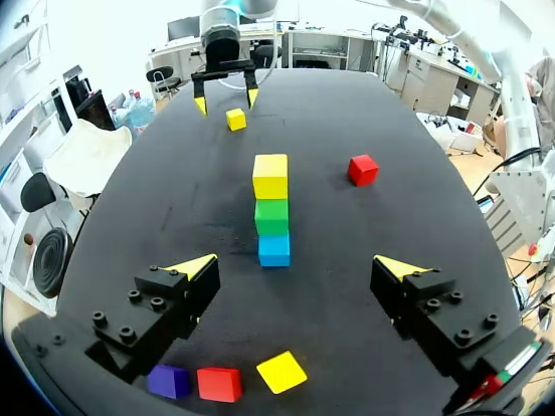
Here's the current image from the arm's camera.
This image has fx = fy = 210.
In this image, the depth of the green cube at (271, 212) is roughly 7.7 in.
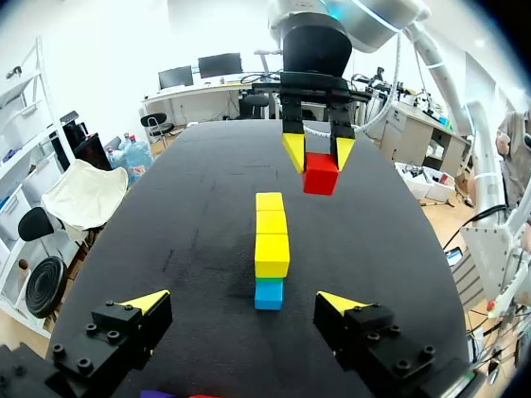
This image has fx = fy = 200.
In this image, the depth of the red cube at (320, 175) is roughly 6.7 in.
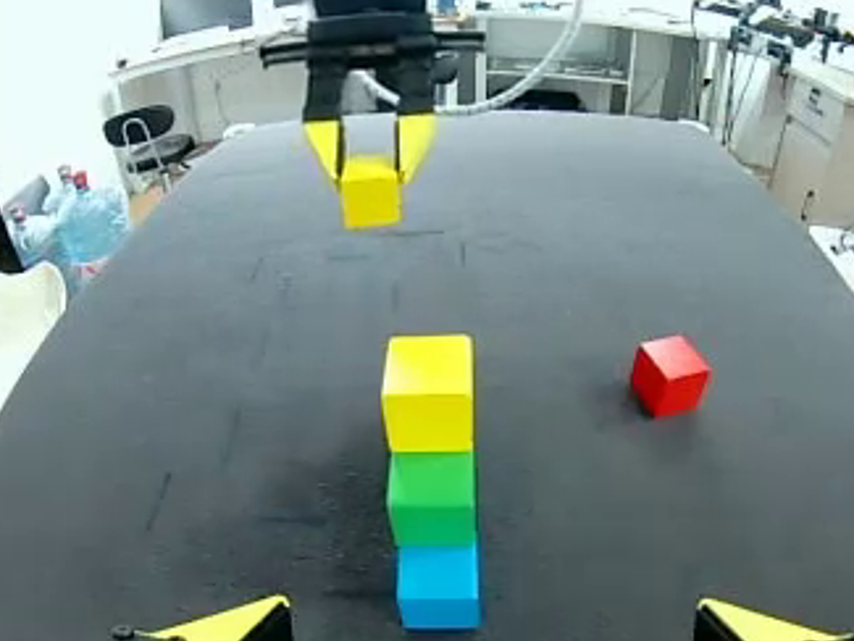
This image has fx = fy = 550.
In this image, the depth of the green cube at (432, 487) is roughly 7.7 in.
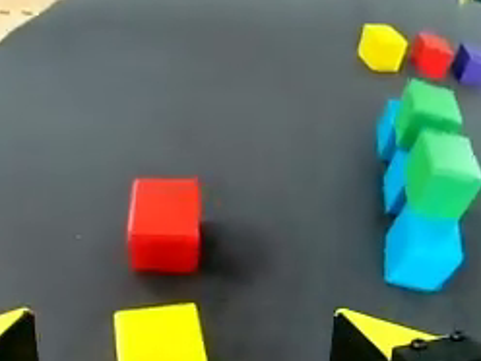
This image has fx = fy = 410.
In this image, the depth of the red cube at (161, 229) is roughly 6.5 in.
